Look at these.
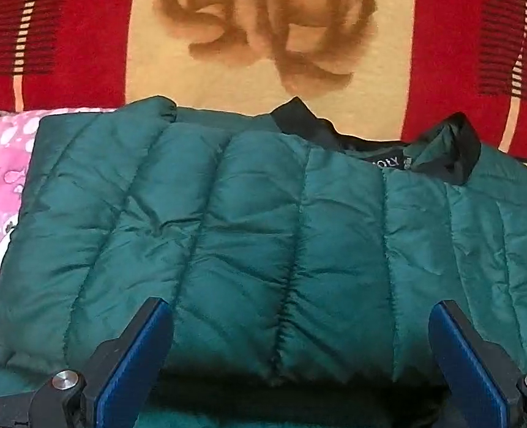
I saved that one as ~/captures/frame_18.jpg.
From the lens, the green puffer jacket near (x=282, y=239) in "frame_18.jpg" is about 19 centimeters away.
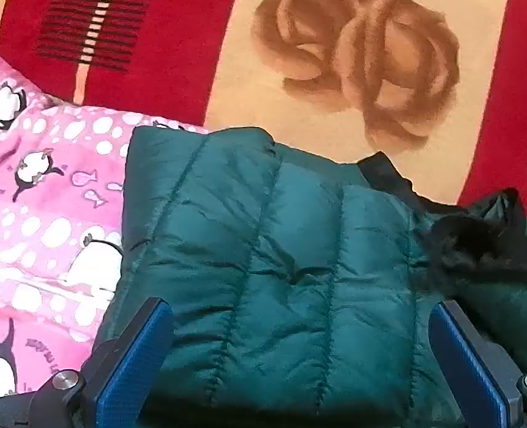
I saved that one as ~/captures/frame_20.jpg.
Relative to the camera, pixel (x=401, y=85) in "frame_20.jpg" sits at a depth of 32 centimeters.
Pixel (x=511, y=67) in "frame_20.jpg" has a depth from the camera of 31 centimeters.
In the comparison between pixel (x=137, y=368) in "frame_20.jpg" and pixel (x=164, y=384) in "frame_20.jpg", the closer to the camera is pixel (x=137, y=368) in "frame_20.jpg".
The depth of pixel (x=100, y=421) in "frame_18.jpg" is 7 centimeters.
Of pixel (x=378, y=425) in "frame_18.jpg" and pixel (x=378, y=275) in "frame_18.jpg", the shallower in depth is pixel (x=378, y=425) in "frame_18.jpg".
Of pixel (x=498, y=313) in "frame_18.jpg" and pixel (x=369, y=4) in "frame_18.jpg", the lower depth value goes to pixel (x=498, y=313) in "frame_18.jpg".
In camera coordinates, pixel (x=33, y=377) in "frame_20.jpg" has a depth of 16 centimeters.
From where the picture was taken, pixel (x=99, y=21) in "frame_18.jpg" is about 31 centimeters away.
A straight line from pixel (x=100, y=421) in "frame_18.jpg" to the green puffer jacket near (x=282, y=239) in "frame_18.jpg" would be 13 centimeters long.
